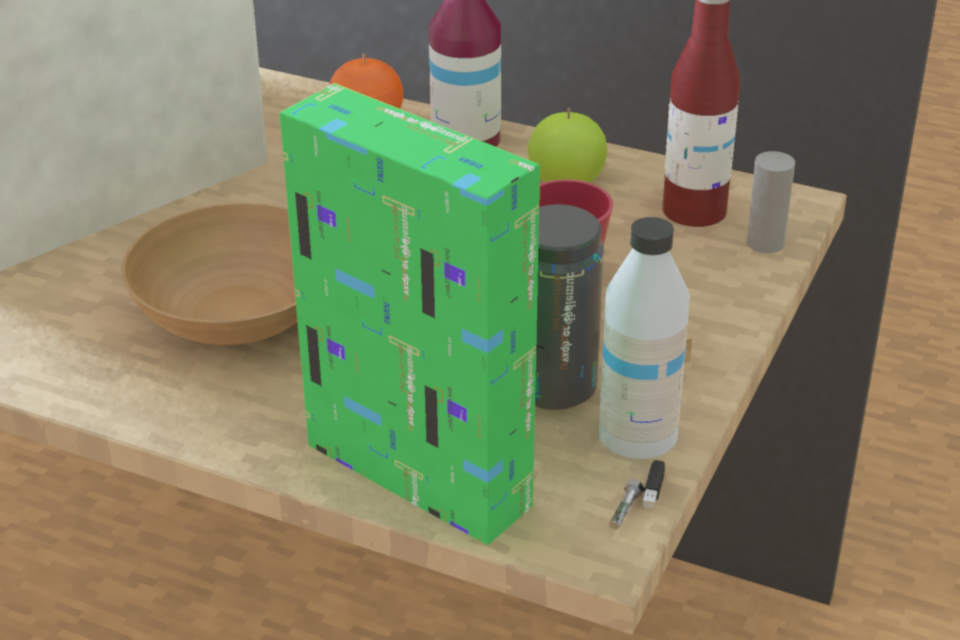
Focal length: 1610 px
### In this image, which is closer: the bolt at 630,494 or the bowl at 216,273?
bolt

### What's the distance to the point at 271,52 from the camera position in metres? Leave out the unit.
2.10

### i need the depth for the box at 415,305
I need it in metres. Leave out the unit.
1.06

